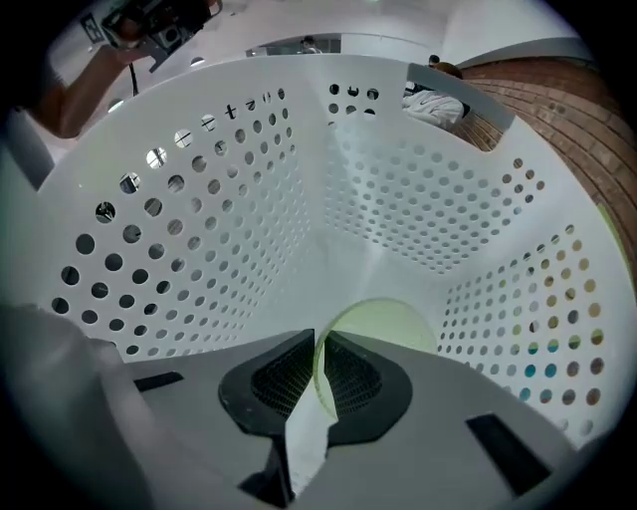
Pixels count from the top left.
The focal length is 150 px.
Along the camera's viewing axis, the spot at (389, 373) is 55 mm out.
